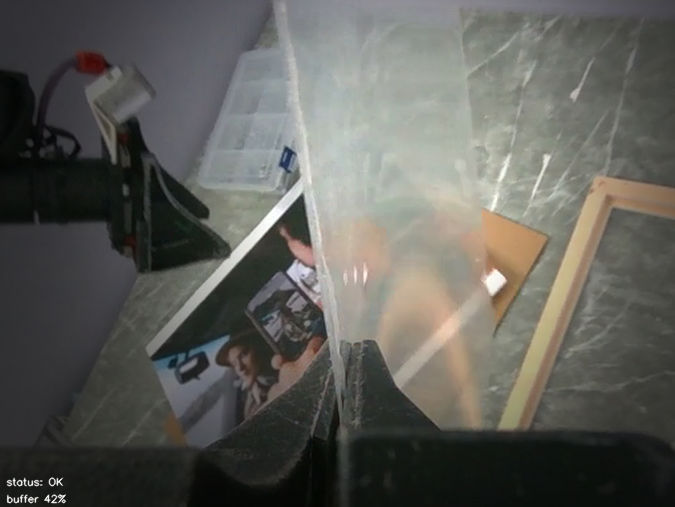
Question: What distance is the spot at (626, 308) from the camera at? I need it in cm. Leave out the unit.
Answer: 47.2

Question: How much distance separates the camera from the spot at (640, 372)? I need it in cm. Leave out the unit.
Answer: 44.9

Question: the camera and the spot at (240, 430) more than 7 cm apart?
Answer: yes

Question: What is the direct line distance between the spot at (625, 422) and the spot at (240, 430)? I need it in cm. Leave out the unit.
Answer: 44.6

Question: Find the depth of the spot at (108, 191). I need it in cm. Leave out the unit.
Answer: 49.2

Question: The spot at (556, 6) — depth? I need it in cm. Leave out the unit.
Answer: 60.4

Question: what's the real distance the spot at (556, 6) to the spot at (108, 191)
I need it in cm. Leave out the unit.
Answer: 48.5

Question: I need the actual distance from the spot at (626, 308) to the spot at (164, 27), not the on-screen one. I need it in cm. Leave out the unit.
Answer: 67.9

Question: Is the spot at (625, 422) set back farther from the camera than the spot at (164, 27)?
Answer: no

